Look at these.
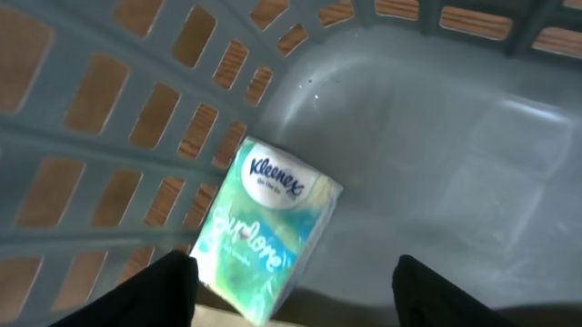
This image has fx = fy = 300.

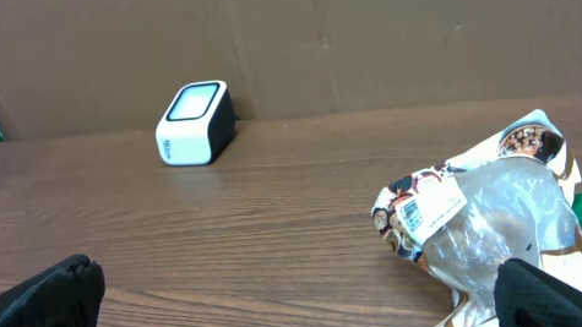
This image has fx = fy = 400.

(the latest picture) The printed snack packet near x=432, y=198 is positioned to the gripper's right.
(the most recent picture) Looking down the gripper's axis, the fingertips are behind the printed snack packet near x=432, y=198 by 164 millimetres.
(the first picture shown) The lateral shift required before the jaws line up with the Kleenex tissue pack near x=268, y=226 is 10 millimetres left.
